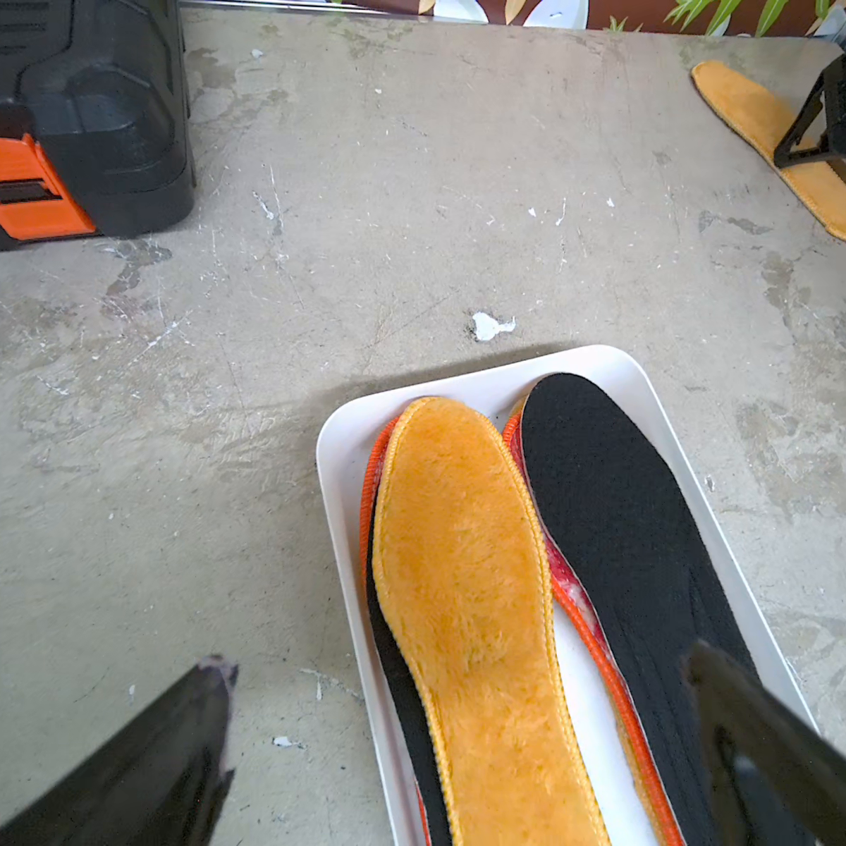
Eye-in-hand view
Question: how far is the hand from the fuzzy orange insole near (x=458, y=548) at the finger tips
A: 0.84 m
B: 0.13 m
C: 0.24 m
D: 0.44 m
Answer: B: 0.13 m

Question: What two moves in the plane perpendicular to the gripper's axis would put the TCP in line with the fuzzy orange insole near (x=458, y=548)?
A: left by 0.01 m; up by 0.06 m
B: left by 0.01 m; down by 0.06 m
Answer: B: left by 0.01 m; down by 0.06 m

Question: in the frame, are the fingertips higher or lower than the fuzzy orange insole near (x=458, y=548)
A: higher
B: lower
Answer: B: lower

